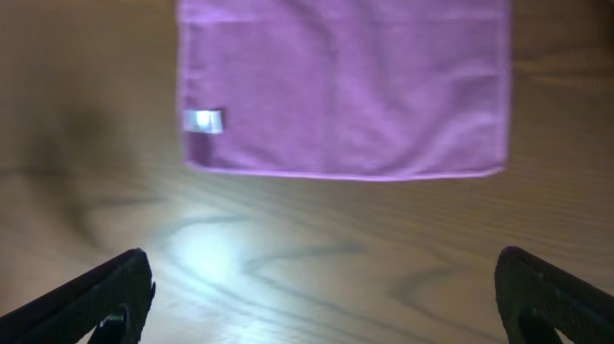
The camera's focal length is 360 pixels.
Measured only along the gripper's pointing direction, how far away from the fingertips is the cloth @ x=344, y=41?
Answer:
Roughly 0.264 metres ahead of the tips.
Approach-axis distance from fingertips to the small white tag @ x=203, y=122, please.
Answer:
Looks like 0.248 metres.
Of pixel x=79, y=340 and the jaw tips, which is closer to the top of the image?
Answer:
The jaw tips are closer to the top edge than pixel x=79, y=340.
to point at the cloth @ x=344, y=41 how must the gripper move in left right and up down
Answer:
Jog 0.023 metres to the right and 0.022 metres up.
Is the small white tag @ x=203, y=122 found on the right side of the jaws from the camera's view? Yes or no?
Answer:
no
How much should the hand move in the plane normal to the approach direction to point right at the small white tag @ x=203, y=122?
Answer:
In gripper coordinates, pointing the fingers straight at the small white tag @ x=203, y=122 calls for a shift of 0.112 metres to the left and 0.052 metres down.
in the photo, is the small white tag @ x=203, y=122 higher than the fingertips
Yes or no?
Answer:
Yes.
